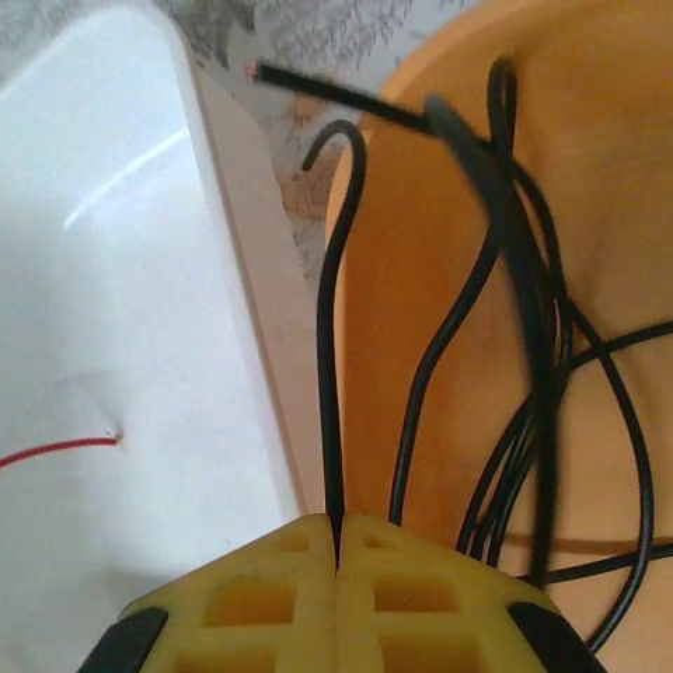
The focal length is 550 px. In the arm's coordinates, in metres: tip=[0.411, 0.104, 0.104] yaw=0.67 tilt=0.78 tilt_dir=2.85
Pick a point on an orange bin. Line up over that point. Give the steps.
Orange bin: pixel (644, 132)
Spot straight below the gripper: (468, 493)
Offset right in the picture ≈ 0.057 m
Offset up in the picture ≈ 0.101 m
Picture right, in the arm's axes = (cos(yaw), sin(yaw)) = (cos(0.67), sin(0.67)) = (0.784, 0.621)
Picture up, in the arm's axes = (-sin(yaw), cos(yaw)) = (-0.621, 0.784)
Move = offset right · picture right + offset up · picture up = 0.057 · (0.784, 0.621) + 0.101 · (-0.621, 0.784) = (-0.018, 0.115) m
Goal = tip + move = (0.411, 0.104) + (-0.018, 0.115) = (0.393, 0.219) m
Length of the move = √((-0.018)² + 0.115²) = 0.116 m
Lined up to begin with (within 0.02 m)? 0.116 ≥ 0.02, so no
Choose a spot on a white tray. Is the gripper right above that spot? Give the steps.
White tray: pixel (96, 251)
Spot straight below the gripper: (468, 493)
Offset right in the picture ≈ -0.177 m
Offset up in the picture ≈ 0.108 m
Picture right, in the arm's axes = (cos(yaw), sin(yaw)) = (cos(0.67), sin(0.67)) = (0.784, 0.621)
Picture up, in the arm's axes = (-sin(yaw), cos(yaw)) = (-0.621, 0.784)
Move = offset right · picture right + offset up · picture up = -0.177 · (0.784, 0.621) + 0.108 · (-0.621, 0.784) = (-0.206, -0.025) m
Goal = tip + move = (0.411, 0.104) + (-0.206, -0.025) = (0.205, 0.079) m
Length of the move = √((-0.206)² + (-0.025)²) = 0.208 m
Lined up (within 0.02 m)? 0.208 ≥ 0.02, so no
